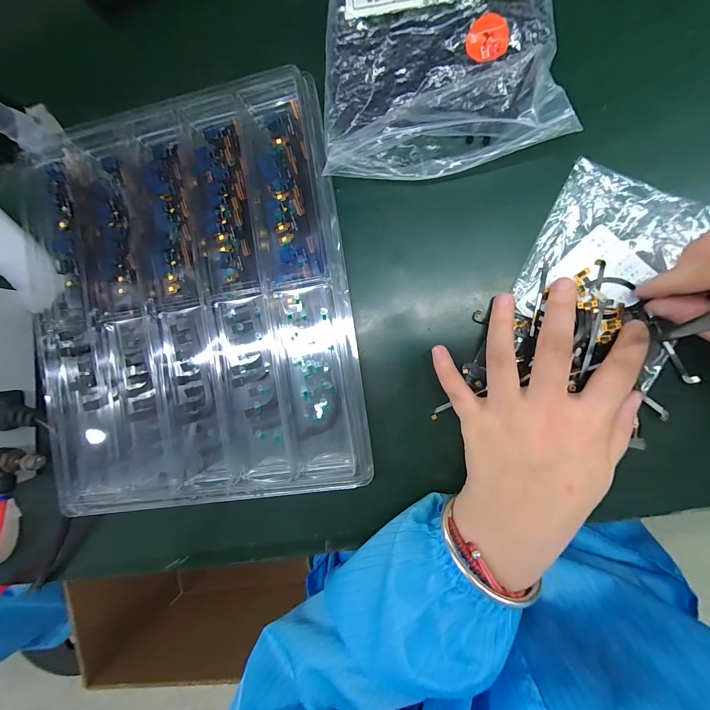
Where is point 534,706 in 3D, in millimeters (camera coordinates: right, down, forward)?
(96, 187, 171)

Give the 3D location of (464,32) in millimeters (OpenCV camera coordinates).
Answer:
(66, -193, 192)

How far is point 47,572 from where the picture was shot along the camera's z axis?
10.80 inches

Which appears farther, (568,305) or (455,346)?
(455,346)

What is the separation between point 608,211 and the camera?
0.194m

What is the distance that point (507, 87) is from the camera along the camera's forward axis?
0.185m

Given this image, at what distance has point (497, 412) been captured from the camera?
0.187 m

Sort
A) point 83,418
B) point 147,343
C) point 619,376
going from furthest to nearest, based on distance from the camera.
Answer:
point 83,418 > point 147,343 > point 619,376

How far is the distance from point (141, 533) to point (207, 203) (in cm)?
35.7

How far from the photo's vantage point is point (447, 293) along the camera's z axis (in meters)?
0.213

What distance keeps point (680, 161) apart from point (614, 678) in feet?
0.995

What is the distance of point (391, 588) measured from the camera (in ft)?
0.600

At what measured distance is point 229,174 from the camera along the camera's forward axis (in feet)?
0.720

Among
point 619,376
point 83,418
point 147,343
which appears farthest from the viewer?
point 83,418

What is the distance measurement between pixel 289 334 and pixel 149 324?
0.096 m

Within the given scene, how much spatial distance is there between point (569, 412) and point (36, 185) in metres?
0.386

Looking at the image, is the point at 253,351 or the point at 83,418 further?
the point at 83,418

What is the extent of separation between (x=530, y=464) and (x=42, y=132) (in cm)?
40.6

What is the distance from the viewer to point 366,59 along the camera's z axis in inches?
7.88

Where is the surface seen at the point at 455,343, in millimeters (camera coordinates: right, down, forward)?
(67, -8, 214)

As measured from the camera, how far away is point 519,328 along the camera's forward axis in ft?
0.672

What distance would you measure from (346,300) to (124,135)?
0.193 meters

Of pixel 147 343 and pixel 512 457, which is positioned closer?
pixel 512 457
